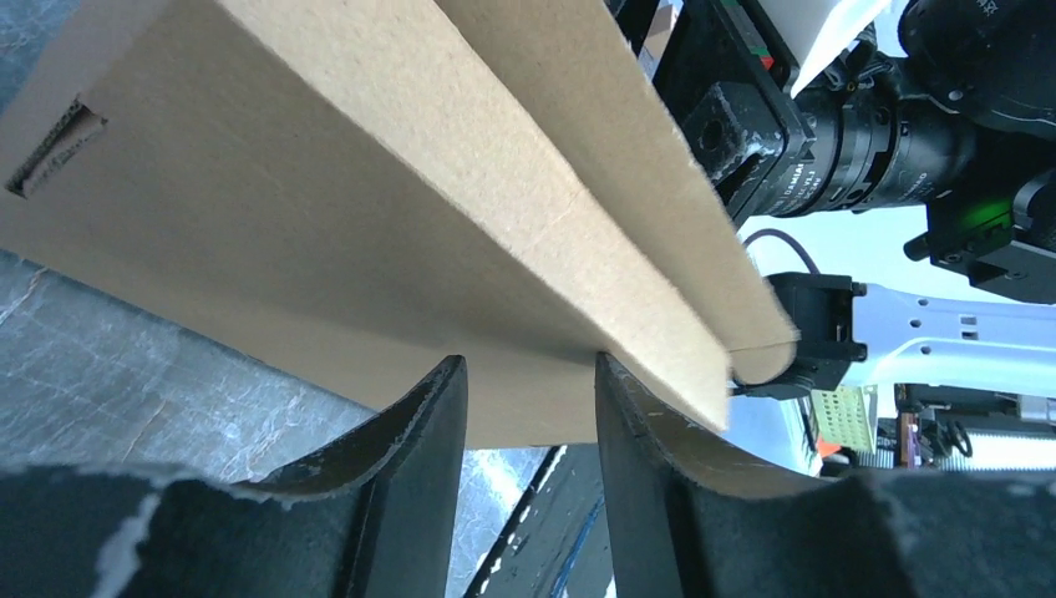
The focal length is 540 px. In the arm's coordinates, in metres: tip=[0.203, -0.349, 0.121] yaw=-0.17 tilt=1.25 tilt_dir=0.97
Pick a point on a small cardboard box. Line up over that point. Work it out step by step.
Small cardboard box: at (382, 186)
Spot straight below the gripper: (497, 368)
Error right in the image ≈ -0.060 m
Error up in the image ≈ 0.030 m
Image right, in the arm's axes = (cos(yaw), sin(yaw)) = (cos(-0.17), sin(-0.17)) = (0.986, -0.169)
Image up, in the arm's axes = (-sin(yaw), cos(yaw)) = (0.169, 0.986)
Move = error right × image right + error up × image up = -0.060 × (0.986, -0.169) + 0.030 × (0.169, 0.986) = (-0.054, 0.040) m
New position = tip + move = (0.203, -0.349) + (-0.054, 0.040) = (0.149, -0.309) m
Distance to move = √((-0.054)² + 0.040²) = 0.067 m
Lined up to begin with (within 0.02 m)? 0.067 ≥ 0.02, so no
